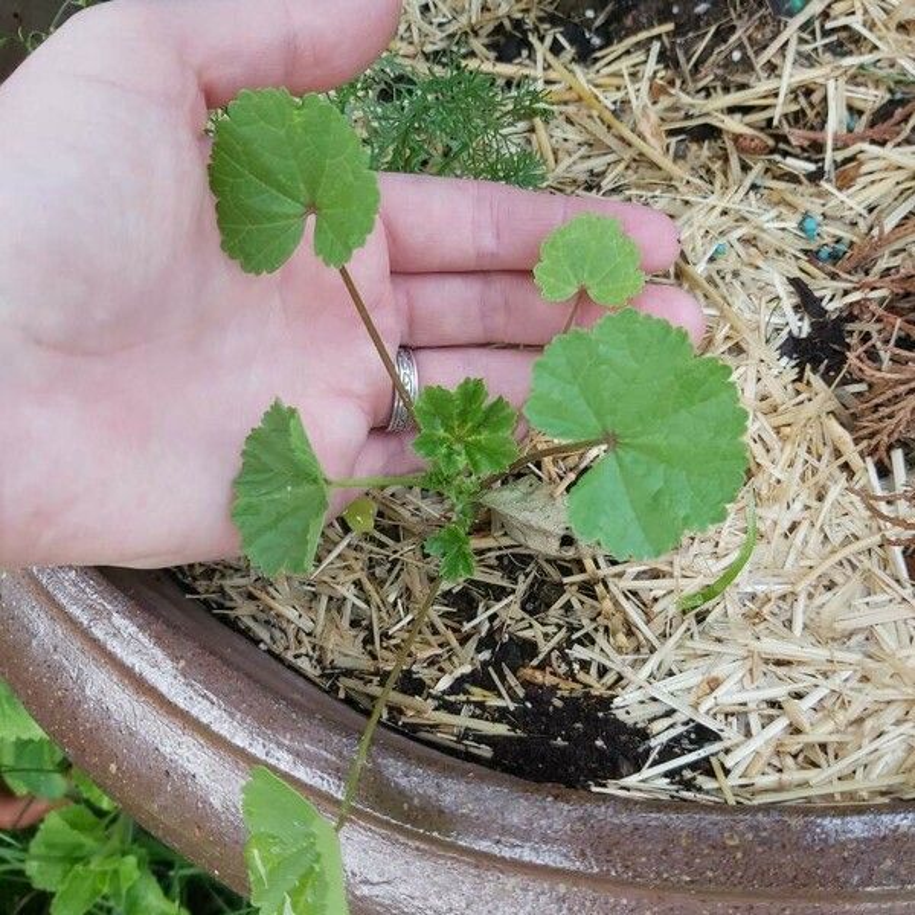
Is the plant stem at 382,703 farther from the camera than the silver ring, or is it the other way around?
silver ring
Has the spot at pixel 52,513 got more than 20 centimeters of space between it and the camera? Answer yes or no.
Yes.
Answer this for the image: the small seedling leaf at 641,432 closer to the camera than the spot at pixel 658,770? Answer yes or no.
Yes.
